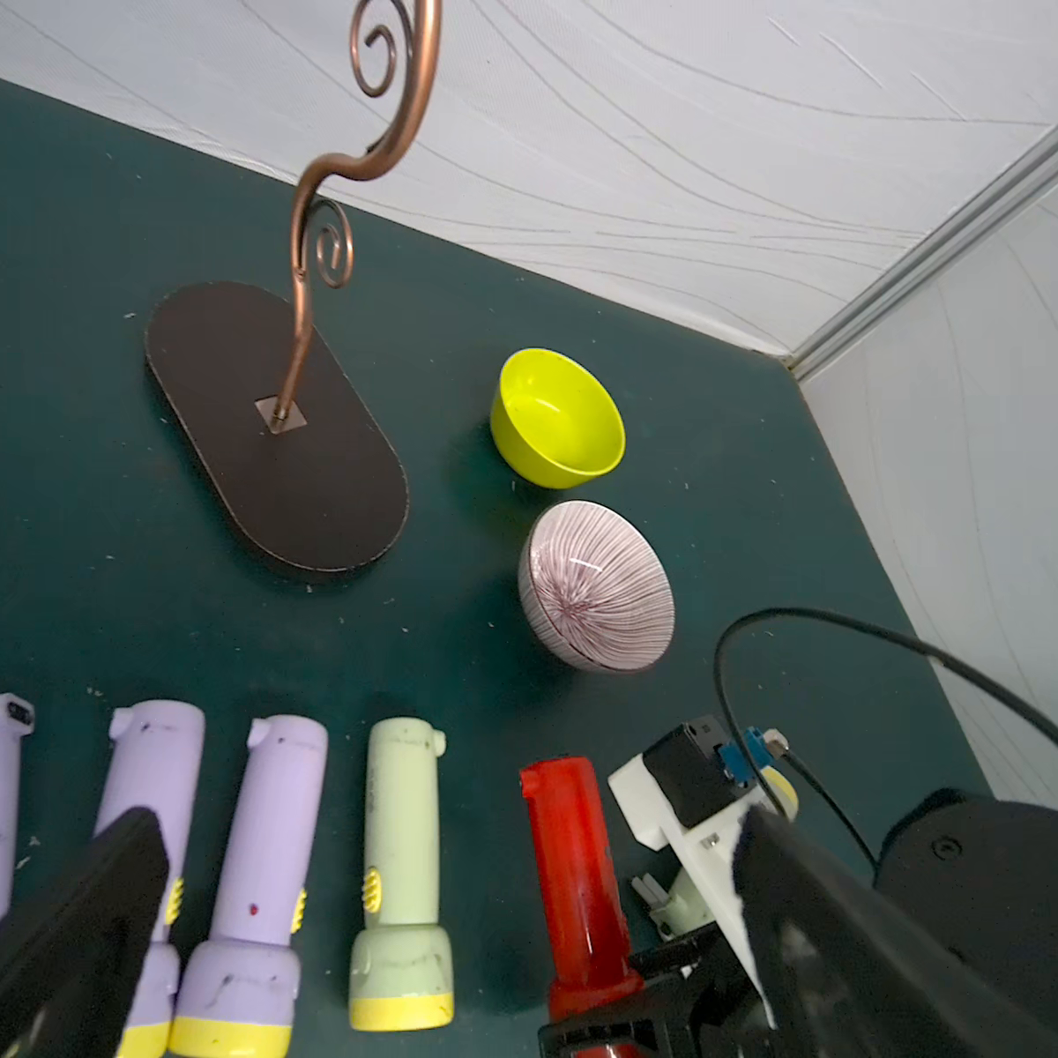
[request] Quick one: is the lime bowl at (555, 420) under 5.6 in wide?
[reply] Yes.
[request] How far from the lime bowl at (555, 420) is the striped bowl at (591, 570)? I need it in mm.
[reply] About 135 mm.
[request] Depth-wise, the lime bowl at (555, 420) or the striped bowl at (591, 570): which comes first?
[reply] The nearer one is the striped bowl.
